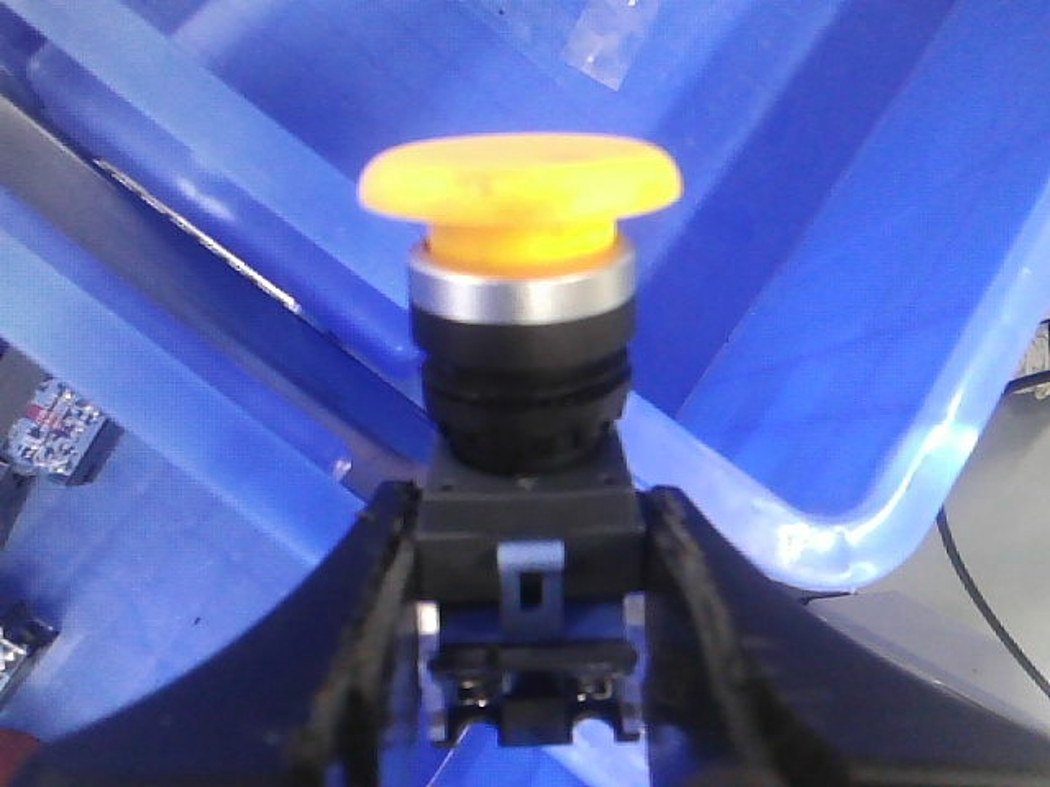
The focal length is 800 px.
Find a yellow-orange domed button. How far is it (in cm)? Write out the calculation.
Pixel: (512, 204)
Edges: (363, 204), (668, 204)
Span in the image = 668 - 363 = 305 px
True span ~ 3.7 cm
Distance from the camera = focal length * true span / span in the image = 800 * 3.7 / 305 = 9.7 cm
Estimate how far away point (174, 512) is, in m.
0.294
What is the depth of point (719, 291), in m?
0.362
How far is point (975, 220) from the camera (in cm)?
22.4
